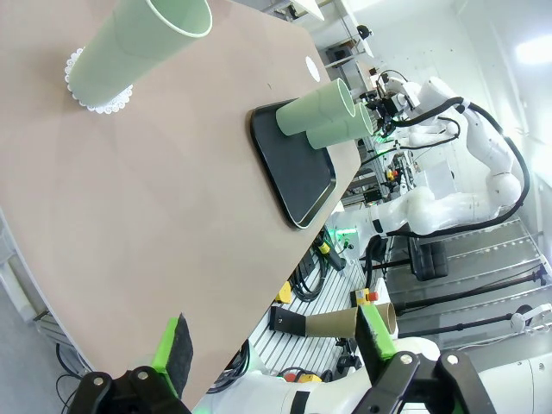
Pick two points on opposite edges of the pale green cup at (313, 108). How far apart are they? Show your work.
Actual size ~ 6.6 cm
Endpoints: (308, 94), (320, 124)
Size in pixels = sqrt((320 - 308)**2 + (124 - 94)**2) = 32 px
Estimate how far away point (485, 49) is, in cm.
318.1
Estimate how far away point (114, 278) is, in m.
0.287
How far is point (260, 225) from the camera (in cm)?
53.0
